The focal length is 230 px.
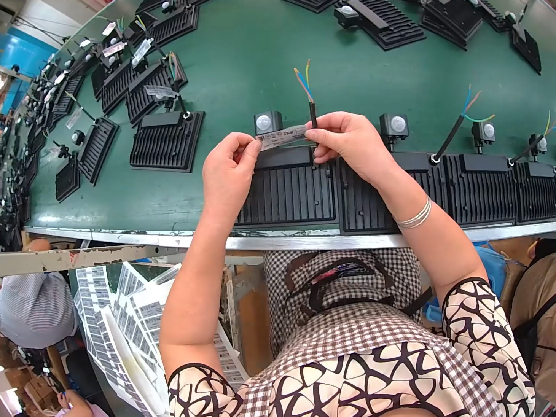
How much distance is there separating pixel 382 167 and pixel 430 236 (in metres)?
0.11

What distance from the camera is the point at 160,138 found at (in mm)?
432

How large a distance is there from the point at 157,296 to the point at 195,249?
20.3 cm

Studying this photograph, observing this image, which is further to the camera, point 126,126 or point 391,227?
point 126,126

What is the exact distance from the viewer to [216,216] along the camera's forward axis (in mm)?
279

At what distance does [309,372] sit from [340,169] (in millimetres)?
286

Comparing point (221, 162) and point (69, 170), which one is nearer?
point (221, 162)

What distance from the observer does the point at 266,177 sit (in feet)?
1.22

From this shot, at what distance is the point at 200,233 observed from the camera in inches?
11.22

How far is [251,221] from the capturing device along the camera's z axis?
37.4cm

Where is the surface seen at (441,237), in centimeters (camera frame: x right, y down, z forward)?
(20.6, 3.6, 24.1)

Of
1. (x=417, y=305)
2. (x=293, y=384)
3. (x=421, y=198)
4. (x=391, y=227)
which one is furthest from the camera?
(x=417, y=305)

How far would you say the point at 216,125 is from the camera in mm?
429

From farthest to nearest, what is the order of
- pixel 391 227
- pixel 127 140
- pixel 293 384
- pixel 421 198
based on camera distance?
pixel 127 140
pixel 391 227
pixel 421 198
pixel 293 384

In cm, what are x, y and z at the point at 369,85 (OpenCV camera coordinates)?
(16.8, -22.7, 36.2)

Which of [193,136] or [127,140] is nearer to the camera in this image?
[193,136]

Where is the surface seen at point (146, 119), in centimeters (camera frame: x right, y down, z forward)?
(-29.9, -20.5, 44.6)

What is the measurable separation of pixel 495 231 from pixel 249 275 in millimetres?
592

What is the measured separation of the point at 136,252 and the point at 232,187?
294mm

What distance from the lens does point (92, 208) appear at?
50.8cm

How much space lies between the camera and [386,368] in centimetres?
17.5

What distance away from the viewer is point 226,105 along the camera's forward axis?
0.43m

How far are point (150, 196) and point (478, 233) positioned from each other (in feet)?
2.10
